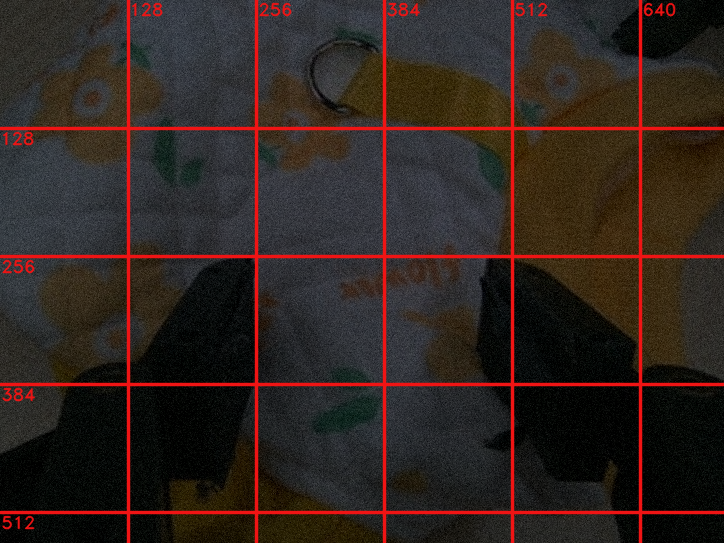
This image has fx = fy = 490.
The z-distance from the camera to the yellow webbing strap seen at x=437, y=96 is 11.3 cm.
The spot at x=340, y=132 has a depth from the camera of 11.9 cm.
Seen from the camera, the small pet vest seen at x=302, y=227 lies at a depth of 10.5 cm.
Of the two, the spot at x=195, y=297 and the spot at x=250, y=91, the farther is the spot at x=250, y=91.
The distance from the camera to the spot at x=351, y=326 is 9.5 cm.
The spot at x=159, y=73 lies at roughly 10.5 cm from the camera.
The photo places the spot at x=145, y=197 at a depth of 9.3 cm.
